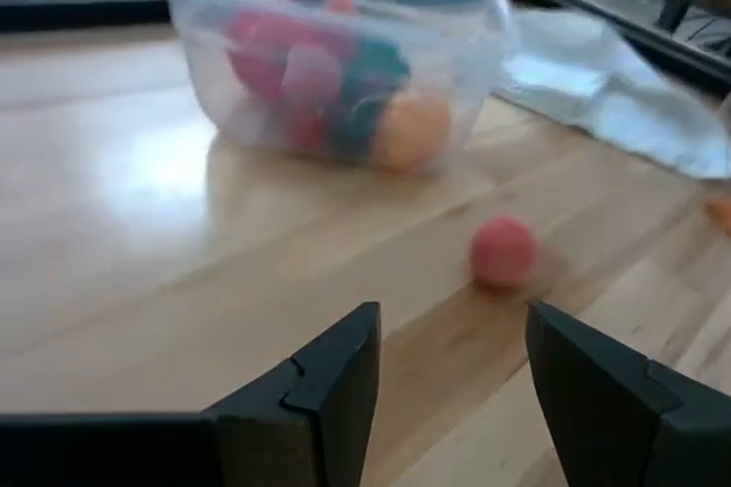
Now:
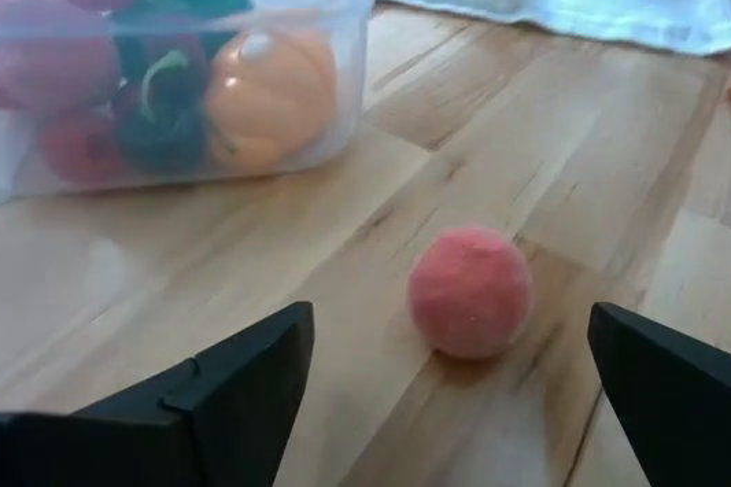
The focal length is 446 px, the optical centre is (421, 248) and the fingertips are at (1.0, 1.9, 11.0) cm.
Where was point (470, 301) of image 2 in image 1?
[504, 250]
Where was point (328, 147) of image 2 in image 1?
[435, 164]
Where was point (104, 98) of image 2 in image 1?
[328, 105]
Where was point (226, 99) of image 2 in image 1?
[391, 122]
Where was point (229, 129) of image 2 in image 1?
[387, 139]
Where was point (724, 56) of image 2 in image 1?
[710, 182]
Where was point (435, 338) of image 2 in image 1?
[479, 268]
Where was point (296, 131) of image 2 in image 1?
[422, 150]
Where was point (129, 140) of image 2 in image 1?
[333, 130]
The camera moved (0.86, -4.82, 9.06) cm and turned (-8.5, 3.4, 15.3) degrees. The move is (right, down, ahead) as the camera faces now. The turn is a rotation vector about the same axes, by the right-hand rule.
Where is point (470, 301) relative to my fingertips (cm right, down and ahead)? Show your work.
In image 1: (504, 250)
Lens distortion: small
Without the rotation = (504, 250) rotated by (8.5, -3.4, -15.3) degrees = (467, 166)
Disparity in y = 166 - 301 = -135 px
Pixels from centre = 166 - 248 = -82 px
Depth = (focal length × move down - pixels from centre × move ahead) / disparity = (446 × (-4.82) - (-82) × 9.06) / (-135) = (-2149.72 - (-742.92)) / (-135) = -1406.8 / (-135) = 10.4 cm
Right of the camera = (x - centre x) × depth / focal length = (470 - 421) × 10.4 / 446 = 1.1 cm
Down from the camera = (y - centre y) × depth / focal length = (301 - 248) × 10.4 / 446 = 1.2 cm
From the fingertips = (right, down, depth) - fingertips = (1.1, 1.2, 10.4) - (1.0, 1.9, 11.0) = (0.1, -0.7, -0.6) cm
Between the fingers? yes
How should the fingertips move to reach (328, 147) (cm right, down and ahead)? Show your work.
In image 1: (435, 164)
Lens distortion: small
Without the rotation = (435, 164) rotated by (8.5, -3.4, -15.3) degrees = (376, 96)
Disparity in y = 96 - 147 = -51 px
Pixels from centre = 96 - 248 = -152 px
Depth = (focal length × move down - pixels from centre × move ahead) / disparity = (446 × (-4.82) - (-152) × 9.06) / (-51) = (-2149.72 - (-1377.12)) / (-51) = -772.6 / (-51) = 15.1 cm
Right of the camera = (x - centre x) × depth / focal length = (328 - 421) × 15.1 / 446 = -3.1 cm
Down from the camera = (y - centre y) × depth / focal length = (147 - 248) × 15.1 / 446 = -3.4 cm
From the fingertips = (right, down, depth) - fingertips = (-3.1, -3.4, 15.1) - (1.0, 1.9, 11.0) = (-4.1, -5.3, 4.1) cm
Between the fingers? no
